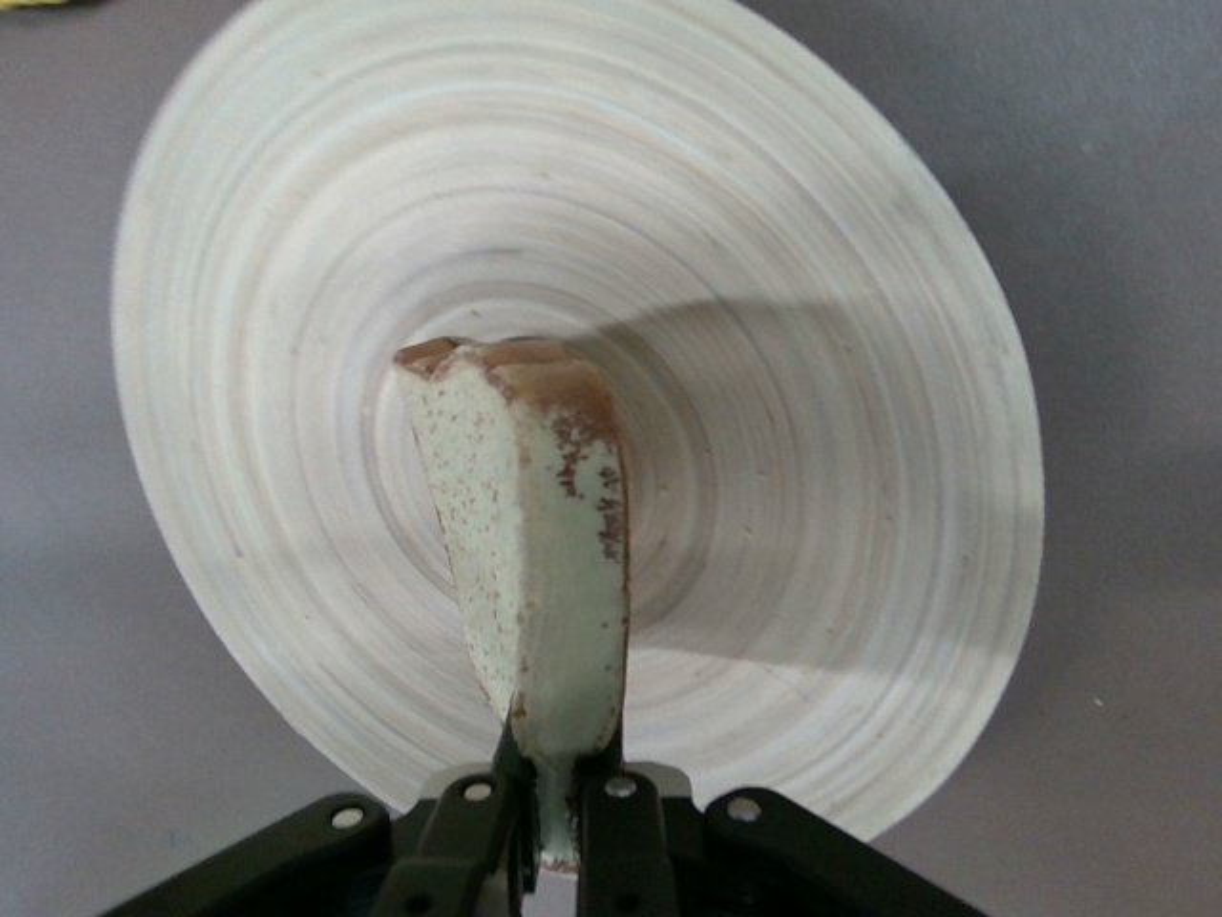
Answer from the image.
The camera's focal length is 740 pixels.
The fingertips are 4 in off the tabletop.
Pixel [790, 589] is 1 in above the tabletop.
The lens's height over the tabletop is 9 in.
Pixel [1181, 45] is 0 in above the tabletop.
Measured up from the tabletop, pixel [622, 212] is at 1 in.
